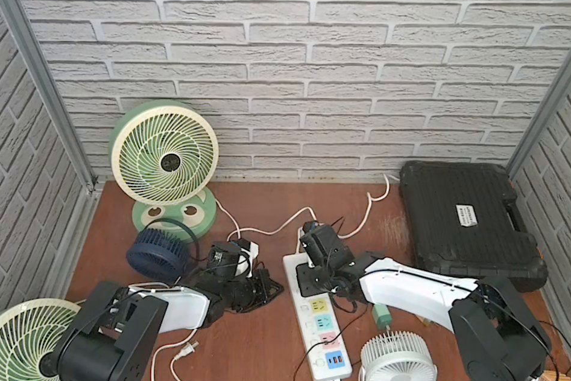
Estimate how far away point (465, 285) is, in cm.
56.1
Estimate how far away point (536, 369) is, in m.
0.53
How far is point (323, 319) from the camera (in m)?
0.93
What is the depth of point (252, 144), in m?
1.17
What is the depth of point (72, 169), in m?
1.19
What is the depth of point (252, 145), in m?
1.17
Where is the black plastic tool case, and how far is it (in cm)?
(465, 222), 104.5 cm
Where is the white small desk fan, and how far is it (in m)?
(395, 364), 0.771 m
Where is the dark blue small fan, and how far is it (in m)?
(163, 245), 1.042 m
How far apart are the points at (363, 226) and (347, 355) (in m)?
0.36
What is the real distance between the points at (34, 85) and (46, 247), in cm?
37.8
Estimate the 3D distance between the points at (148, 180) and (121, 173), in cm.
5.8
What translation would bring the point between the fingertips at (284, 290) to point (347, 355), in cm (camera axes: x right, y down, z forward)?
12.5, 12.2, -6.6
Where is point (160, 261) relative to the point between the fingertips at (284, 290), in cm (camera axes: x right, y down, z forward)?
-26.8, -6.4, -1.4
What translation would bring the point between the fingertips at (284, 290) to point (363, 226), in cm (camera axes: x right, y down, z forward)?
20.5, -13.9, 16.4
